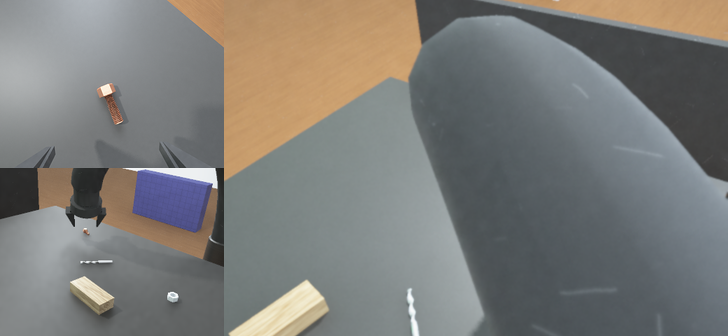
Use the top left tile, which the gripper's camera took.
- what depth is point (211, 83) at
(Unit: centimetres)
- 12.3 centimetres.
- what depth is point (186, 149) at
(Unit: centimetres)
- 11.4 centimetres.
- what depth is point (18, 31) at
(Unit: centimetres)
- 11.8 centimetres.
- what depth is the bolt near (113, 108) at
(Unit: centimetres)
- 10.6 centimetres.
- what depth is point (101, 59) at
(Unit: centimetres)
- 12.0 centimetres.
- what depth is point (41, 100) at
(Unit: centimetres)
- 11.2 centimetres.
